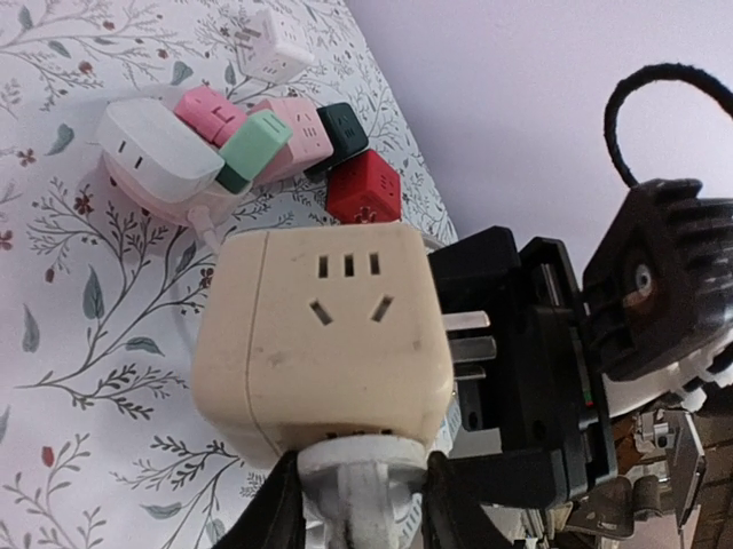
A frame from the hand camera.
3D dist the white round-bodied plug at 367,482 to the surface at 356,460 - 0.5 centimetres
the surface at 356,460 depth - 7.5 centimetres
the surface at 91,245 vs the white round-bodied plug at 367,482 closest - the white round-bodied plug at 367,482
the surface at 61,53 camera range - 19.1 centimetres
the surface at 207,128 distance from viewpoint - 23.8 centimetres
